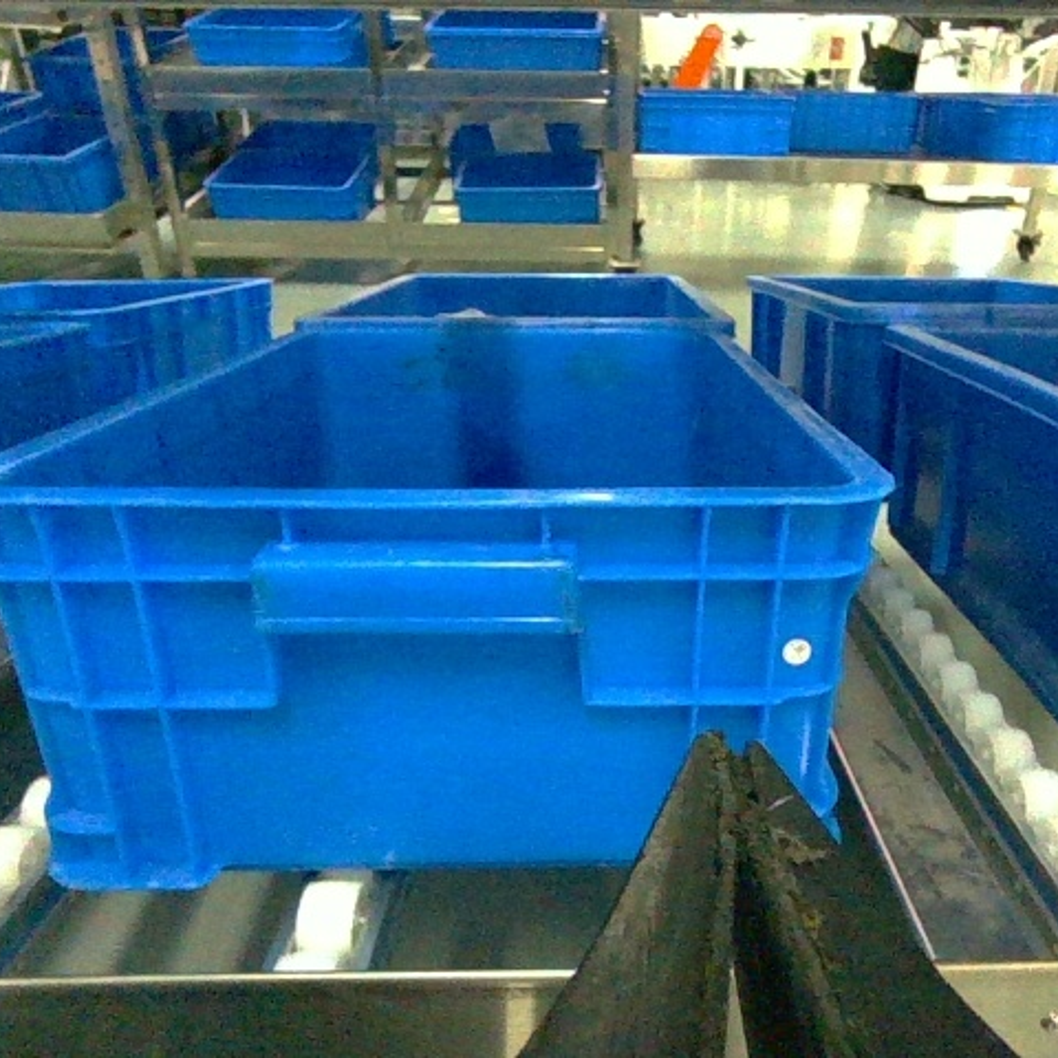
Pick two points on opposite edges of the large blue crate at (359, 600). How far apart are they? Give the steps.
True span ≈ 29.6 cm
Endpoints: (3, 619), (864, 574)
Apparent span = √((864 - 3)² + (619 - 574)²) = 862 px
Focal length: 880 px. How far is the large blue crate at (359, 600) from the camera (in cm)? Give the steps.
Distance from the camera = focal length × true span / apparent span = 880 × 29.6 / 862 = 30.2 cm
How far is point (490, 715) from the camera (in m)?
0.318
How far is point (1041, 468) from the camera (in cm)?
48.1
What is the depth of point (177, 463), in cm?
43.8
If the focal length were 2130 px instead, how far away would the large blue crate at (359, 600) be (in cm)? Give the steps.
Distance from the camera = focal length × true span / apparent span = 2130 × 29.6 / 862 = 73.1 cm
